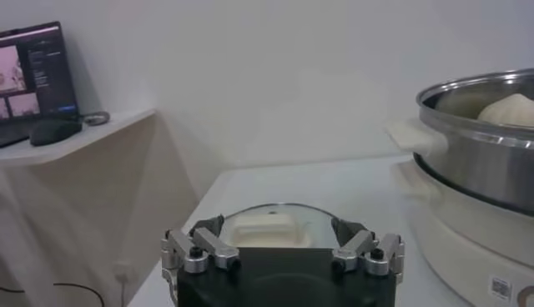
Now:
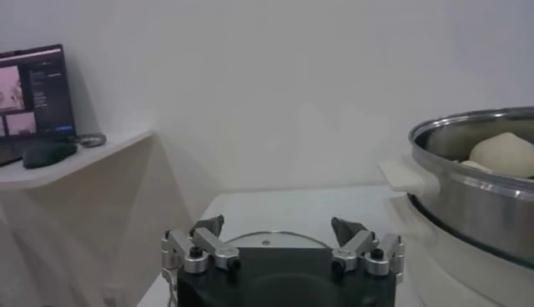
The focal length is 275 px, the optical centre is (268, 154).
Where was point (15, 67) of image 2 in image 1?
[13, 47]
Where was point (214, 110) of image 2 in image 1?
[217, 86]
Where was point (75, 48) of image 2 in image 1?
[74, 25]
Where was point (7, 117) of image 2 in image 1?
[10, 98]
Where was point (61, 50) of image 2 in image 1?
[59, 28]
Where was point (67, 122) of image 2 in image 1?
[69, 101]
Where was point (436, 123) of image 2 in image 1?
[445, 87]
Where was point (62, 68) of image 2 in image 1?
[61, 47]
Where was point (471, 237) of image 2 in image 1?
[478, 192]
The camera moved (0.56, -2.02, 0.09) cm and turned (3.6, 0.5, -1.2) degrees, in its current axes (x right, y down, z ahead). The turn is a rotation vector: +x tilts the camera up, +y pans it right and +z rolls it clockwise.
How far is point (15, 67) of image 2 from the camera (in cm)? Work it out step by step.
In image 1: (13, 47)
Lens distortion: small
Corrected for the turn = (13, 47) rotated by (-3.6, -0.5, 1.2) degrees = (16, 60)
Disparity in y = 60 - 67 = -7 px, too small to triangulate
Depth by eye: about 79.4 cm
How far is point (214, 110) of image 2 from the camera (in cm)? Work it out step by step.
In image 1: (217, 86)
Lens distortion: small
Corrected for the turn = (217, 86) rotated by (-3.6, -0.5, 1.2) degrees = (216, 103)
Disparity in y = 103 - 110 = -7 px, too small to triangulate
Depth by eye: about 74.7 cm
